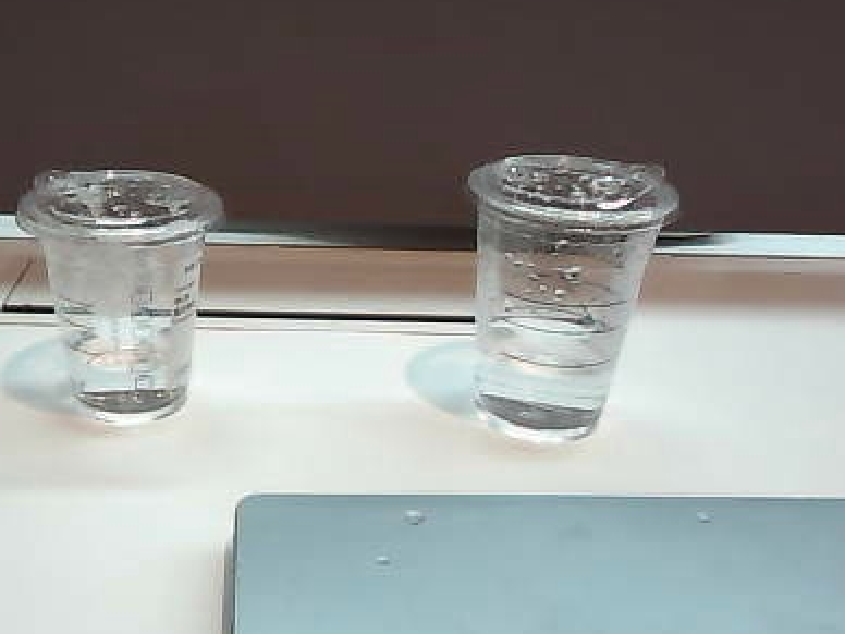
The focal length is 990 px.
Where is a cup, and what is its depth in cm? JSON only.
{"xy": [567, 221], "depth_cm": 43.3}
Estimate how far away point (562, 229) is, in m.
0.44
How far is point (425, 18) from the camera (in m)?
0.65
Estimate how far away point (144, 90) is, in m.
0.67
